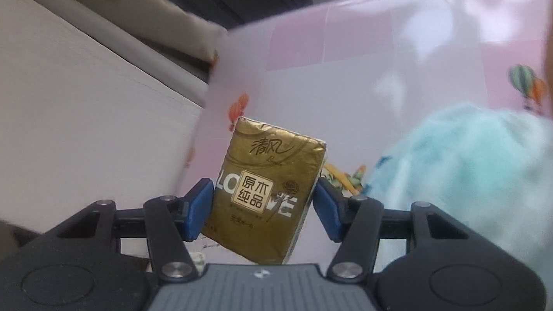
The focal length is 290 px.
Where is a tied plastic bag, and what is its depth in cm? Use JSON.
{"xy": [495, 169], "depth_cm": 14.5}
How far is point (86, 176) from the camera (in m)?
0.359
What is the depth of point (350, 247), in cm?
6.6
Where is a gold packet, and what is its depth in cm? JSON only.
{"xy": [271, 167], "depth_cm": 11.4}
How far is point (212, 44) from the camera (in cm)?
52.5
